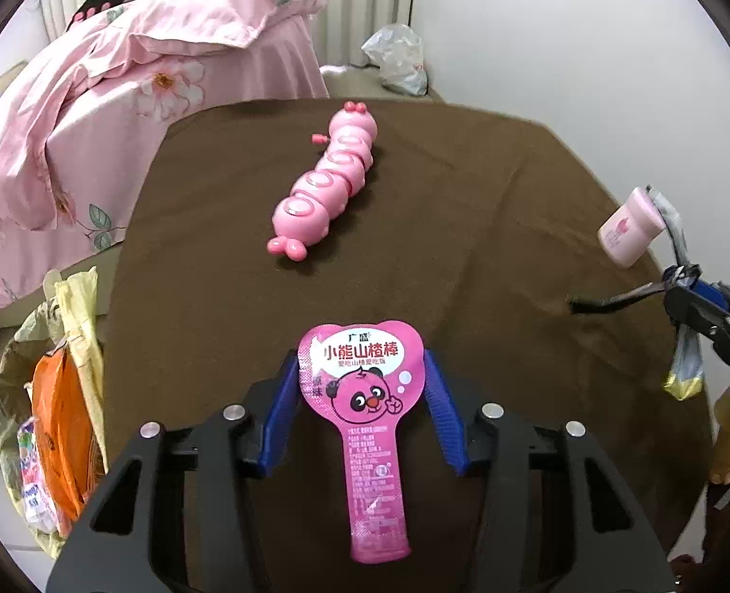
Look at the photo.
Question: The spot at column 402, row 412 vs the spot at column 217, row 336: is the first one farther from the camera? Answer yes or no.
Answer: No.

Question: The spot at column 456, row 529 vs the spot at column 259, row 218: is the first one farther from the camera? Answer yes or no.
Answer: No.

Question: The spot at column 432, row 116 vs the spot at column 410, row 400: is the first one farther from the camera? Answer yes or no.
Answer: Yes.

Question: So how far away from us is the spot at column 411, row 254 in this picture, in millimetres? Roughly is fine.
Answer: Approx. 173mm.

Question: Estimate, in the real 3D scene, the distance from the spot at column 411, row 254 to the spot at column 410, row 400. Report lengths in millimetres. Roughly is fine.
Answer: Approx. 92mm.

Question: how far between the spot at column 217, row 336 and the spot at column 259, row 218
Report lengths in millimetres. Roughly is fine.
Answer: Approx. 80mm.

